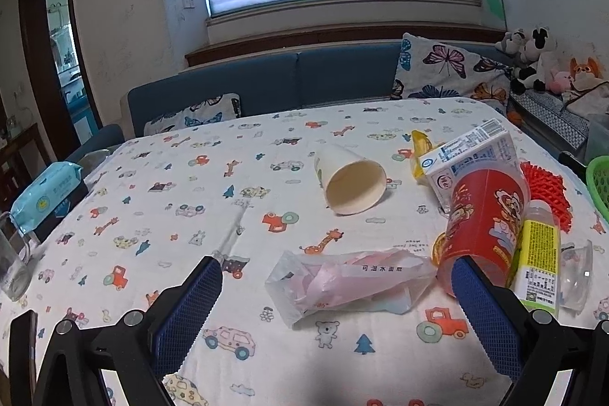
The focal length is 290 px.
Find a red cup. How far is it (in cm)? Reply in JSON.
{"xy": [490, 192], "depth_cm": 21.6}
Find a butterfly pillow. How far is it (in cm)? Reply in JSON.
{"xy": [431, 69], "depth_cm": 116.6}
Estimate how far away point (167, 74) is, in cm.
139.8
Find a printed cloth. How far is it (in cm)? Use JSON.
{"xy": [341, 386], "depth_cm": 17.1}
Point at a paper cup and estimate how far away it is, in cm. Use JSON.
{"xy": [351, 180], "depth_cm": 32.0}
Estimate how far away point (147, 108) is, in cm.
134.0
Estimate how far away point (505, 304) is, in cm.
7.0
